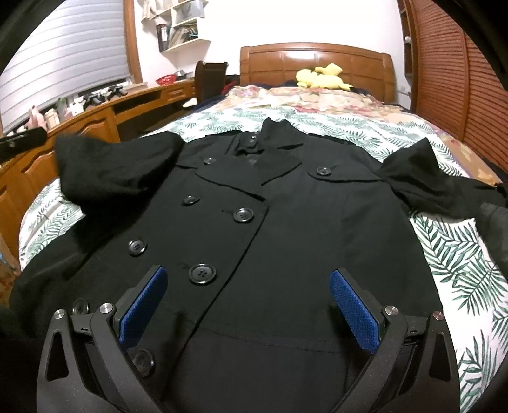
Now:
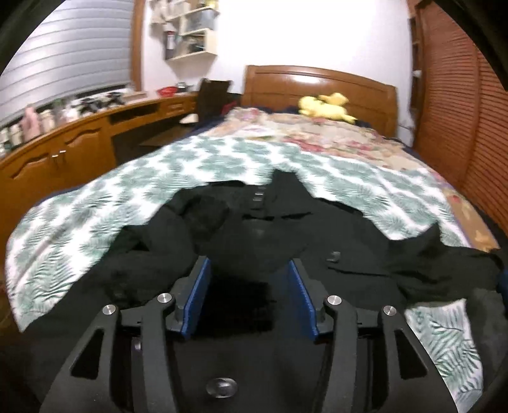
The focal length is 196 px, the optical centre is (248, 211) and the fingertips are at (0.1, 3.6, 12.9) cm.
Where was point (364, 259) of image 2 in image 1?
[356, 170]
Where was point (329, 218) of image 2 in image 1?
[321, 147]
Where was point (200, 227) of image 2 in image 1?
[193, 163]
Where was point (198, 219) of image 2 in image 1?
[192, 158]
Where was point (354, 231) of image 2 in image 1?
[345, 154]
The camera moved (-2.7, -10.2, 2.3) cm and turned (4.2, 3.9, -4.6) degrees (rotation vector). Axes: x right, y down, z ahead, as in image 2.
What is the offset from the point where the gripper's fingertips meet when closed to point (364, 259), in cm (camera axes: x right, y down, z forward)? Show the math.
Match in image 1: (356, 170)
Lens distortion: too large to triangulate
Depth by eye ≈ 25.6 cm
Right of the camera ≈ 17.8 cm
Down from the camera ≈ 7.3 cm
From the fingertips = (right, down, depth) - fingertips = (17.8, 7.3, 25.6) - (0.1, 3.6, 12.9) = (17.7, 3.7, 12.7) cm
Between the fingers? no
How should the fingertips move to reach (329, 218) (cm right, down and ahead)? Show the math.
Match in image 1: (321, 147)
Lens distortion: too large to triangulate
Depth by eye ≈ 34.2 cm
Right of the camera ≈ 15.0 cm
Down from the camera ≈ 1.3 cm
From the fingertips = (right, down, depth) - fingertips = (15.0, 1.3, 34.2) - (0.1, 3.6, 12.9) = (14.9, -2.3, 21.3) cm
Between the fingers? no
